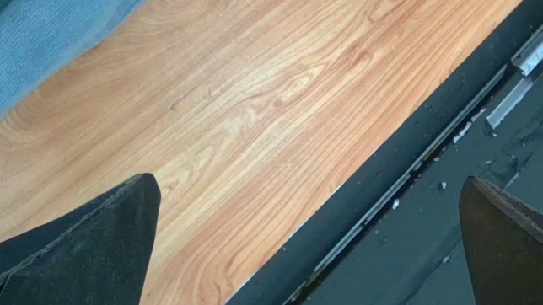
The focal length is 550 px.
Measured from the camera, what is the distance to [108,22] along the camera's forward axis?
311mm

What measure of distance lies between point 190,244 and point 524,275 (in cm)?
26.9

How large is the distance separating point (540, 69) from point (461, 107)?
85 millimetres

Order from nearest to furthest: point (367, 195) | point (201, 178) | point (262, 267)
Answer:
point (201, 178)
point (262, 267)
point (367, 195)

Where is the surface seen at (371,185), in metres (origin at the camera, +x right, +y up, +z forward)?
(0.074, -0.024, 0.399)

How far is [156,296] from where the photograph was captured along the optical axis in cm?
34.5

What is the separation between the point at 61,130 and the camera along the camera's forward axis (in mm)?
319

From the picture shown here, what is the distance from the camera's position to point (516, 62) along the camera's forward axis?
1.431ft

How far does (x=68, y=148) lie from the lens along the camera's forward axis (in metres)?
0.321

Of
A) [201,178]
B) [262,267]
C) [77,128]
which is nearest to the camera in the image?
[77,128]

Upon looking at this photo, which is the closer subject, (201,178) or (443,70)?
(201,178)

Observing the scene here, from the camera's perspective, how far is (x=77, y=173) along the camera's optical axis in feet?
1.061

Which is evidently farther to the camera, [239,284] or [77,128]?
[239,284]

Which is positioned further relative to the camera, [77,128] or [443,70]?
[443,70]

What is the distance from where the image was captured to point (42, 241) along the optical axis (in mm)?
100

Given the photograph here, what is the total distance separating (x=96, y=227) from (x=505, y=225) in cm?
8.2

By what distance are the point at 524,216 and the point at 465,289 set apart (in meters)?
0.342

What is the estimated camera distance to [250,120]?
35.8cm

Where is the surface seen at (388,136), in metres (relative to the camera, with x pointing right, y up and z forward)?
(0.086, 0.012, 0.395)

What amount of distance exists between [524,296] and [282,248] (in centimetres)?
28.3

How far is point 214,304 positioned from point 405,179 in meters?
0.165

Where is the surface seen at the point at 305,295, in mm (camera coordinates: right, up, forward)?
(24, -98, 383)

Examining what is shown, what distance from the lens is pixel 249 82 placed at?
0.356 meters
